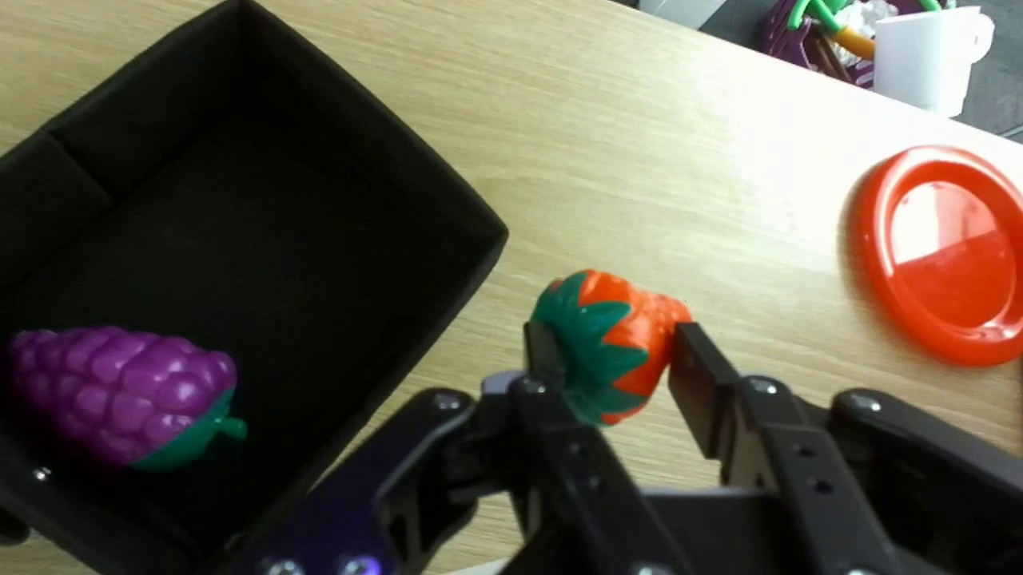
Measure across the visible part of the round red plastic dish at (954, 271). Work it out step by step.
Physical size ≈ 13.2 cm
Edges: (935, 145), (935, 356)
Size in pixels = 356 − 145 = 211 px
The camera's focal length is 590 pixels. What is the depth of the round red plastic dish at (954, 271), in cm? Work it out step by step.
Distance = focal length × physical size / size in pixels = 590 × 13.2 / 211 = 36.9 cm
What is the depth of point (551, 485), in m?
0.092
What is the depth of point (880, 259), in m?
0.332
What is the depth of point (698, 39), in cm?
33.8
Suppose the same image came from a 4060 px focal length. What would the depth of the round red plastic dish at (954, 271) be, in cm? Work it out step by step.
Distance = focal length × physical size / size in pixels = 4060 × 13.2 / 211 = 254.0 cm
